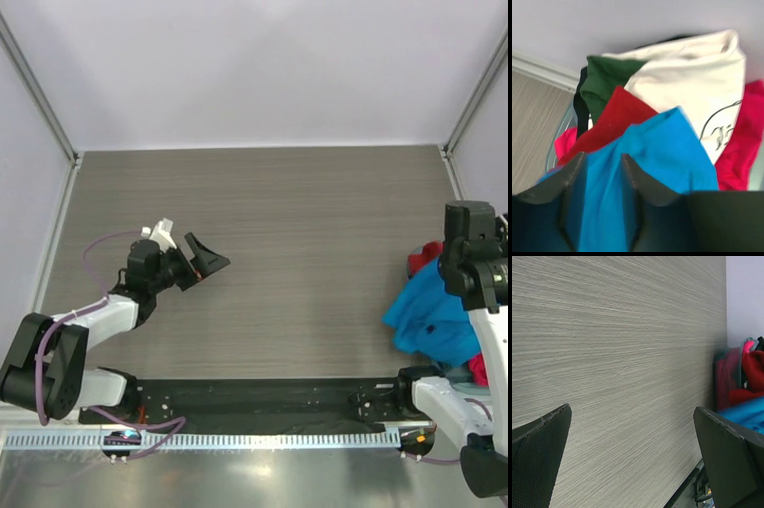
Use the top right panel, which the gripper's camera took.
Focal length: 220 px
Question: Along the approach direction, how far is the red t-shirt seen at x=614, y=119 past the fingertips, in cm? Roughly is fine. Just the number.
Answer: 12

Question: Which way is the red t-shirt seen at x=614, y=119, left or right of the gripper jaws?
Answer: right

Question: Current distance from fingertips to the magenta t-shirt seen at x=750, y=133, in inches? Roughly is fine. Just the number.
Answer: 11

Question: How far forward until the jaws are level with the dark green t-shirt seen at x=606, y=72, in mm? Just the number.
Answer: 203

